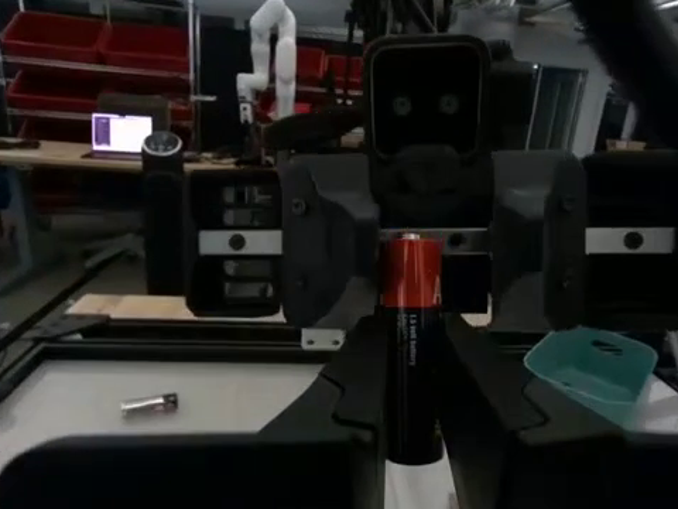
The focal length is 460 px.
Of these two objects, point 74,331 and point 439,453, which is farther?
point 74,331

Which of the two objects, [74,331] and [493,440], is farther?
[74,331]

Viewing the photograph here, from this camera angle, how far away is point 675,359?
1.701 ft

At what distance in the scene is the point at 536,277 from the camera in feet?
0.443

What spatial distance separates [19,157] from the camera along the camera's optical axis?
2475 millimetres

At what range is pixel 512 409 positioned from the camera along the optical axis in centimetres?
6.2

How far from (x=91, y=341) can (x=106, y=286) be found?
247.2 cm

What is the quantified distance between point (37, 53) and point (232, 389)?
3.693 m

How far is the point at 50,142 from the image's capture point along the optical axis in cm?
298.0

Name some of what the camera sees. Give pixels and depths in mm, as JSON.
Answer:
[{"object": "battery", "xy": [408, 340], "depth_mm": 93}]

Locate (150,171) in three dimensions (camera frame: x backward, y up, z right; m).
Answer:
(-1.463, 0.258, -0.586)

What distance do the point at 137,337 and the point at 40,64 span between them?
347.3cm

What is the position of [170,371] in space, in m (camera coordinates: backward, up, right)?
(-0.505, -0.127, -0.182)

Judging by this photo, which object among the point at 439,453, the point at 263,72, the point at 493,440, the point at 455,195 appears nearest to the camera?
the point at 493,440

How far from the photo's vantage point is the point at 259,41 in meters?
2.369

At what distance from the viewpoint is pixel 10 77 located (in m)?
3.226

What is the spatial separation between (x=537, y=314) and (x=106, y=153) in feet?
9.737

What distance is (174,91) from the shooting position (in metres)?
3.396
